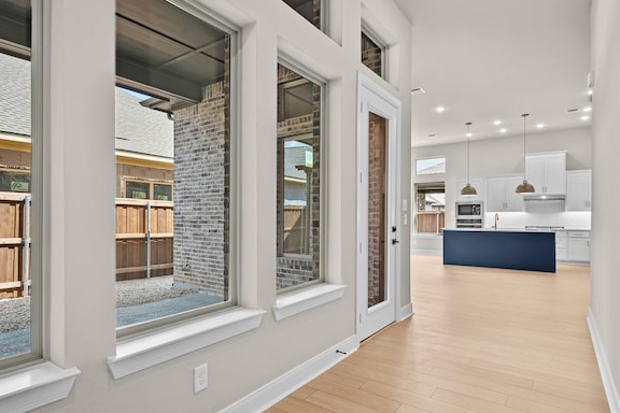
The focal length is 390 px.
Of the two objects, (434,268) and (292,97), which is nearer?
(292,97)

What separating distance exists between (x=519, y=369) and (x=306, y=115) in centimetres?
245

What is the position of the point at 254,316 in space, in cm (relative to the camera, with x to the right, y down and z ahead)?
(-31, 61, 217)

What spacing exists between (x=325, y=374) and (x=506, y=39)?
14.5 ft

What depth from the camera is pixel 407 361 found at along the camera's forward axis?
298 cm

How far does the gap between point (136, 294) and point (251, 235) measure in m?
0.69

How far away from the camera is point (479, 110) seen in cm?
778

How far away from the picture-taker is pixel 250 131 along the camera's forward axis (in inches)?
89.7

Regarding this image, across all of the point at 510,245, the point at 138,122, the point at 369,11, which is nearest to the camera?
the point at 138,122

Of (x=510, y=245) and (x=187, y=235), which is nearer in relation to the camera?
(x=187, y=235)

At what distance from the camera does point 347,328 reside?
3156 mm

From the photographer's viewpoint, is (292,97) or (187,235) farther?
(292,97)

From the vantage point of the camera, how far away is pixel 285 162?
112 inches

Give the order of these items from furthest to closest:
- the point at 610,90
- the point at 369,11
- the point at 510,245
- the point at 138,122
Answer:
the point at 510,245
the point at 369,11
the point at 610,90
the point at 138,122

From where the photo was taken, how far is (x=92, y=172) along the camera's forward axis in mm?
1495

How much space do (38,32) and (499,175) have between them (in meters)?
10.3

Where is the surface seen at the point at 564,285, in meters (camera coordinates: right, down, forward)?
(4.02, 1.25, 6.22)

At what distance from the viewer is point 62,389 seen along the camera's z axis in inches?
53.5

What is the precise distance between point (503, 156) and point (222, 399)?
10036mm

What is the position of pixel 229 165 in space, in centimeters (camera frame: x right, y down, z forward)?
(-48, -25, 234)

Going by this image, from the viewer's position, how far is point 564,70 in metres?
5.73

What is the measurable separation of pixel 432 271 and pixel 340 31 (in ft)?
18.9

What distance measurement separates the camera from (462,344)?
3375 millimetres
